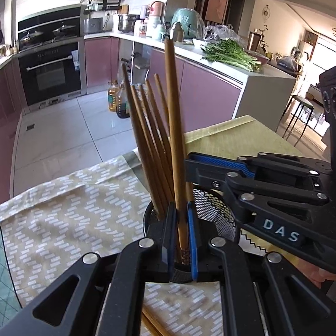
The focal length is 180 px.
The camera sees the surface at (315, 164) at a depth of 12.5 cm.
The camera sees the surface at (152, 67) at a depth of 121.0 cm.
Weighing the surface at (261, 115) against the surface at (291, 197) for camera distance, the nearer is the surface at (291, 197).
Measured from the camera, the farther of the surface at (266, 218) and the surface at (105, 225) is the surface at (105, 225).
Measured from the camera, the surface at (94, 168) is 31.5 cm away.
